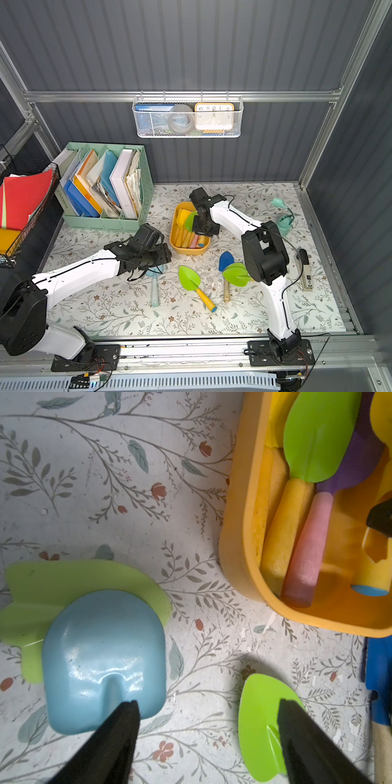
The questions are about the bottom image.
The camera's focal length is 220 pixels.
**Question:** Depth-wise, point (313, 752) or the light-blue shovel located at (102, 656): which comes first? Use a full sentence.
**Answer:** For point (313, 752) versus the light-blue shovel located at (102, 656), closer to the camera is point (313, 752).

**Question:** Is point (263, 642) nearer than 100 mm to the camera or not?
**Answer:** no

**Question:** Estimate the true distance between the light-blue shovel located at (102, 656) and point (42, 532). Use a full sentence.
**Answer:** The distance of the light-blue shovel located at (102, 656) from point (42, 532) is about 85 mm.

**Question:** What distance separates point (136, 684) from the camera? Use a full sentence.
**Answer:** From where the picture was taken, point (136, 684) is about 151 mm away.

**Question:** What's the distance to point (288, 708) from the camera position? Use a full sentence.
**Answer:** From where the picture was taken, point (288, 708) is about 85 mm away.

